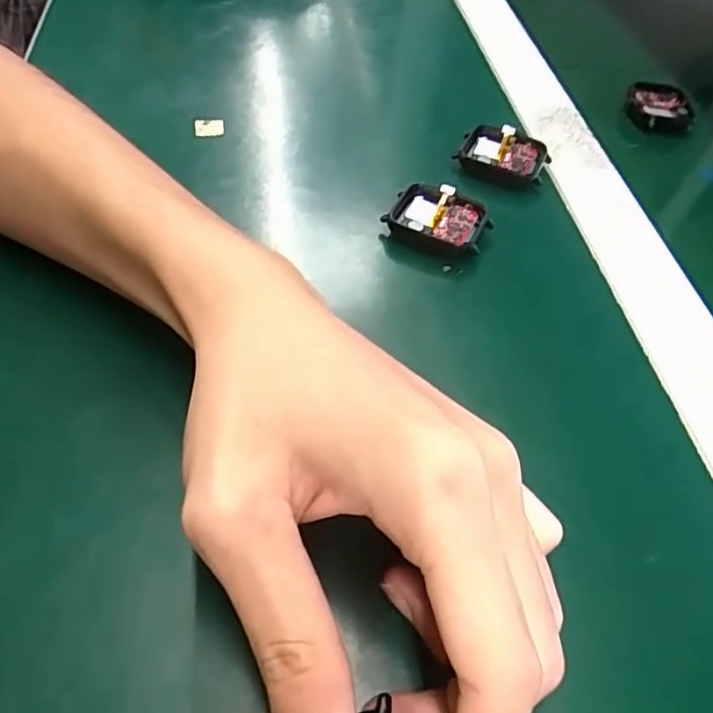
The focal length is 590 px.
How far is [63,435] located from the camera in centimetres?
21.2

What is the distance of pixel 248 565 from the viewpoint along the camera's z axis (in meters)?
0.139

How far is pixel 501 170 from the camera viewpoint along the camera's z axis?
1.033ft

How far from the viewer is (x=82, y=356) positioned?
0.750ft

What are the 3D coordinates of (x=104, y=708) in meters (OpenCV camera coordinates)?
(-0.070, 0.098, 0.165)

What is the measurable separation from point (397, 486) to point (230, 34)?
0.383 metres

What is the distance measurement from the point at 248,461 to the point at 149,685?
0.076 meters

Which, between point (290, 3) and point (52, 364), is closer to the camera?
point (52, 364)

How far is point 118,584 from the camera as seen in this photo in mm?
179

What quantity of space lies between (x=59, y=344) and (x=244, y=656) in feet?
0.450

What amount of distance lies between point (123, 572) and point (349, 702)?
0.282ft

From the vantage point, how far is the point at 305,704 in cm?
13.1

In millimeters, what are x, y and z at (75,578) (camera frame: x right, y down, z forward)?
(-86, 68, 181)

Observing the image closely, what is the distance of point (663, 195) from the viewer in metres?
0.849

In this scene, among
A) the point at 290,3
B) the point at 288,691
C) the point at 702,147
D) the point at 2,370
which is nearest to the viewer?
the point at 288,691

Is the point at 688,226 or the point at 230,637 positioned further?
the point at 688,226

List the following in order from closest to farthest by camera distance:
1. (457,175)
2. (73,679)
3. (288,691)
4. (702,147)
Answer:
1. (288,691)
2. (73,679)
3. (457,175)
4. (702,147)

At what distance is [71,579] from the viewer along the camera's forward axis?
0.181 metres

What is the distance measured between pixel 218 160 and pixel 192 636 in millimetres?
237

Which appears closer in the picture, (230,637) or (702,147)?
(230,637)

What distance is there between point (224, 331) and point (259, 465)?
0.159 ft

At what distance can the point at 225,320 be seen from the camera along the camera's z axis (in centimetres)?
18.0

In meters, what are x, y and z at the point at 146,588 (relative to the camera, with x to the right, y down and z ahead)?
(-0.063, 0.069, 0.177)
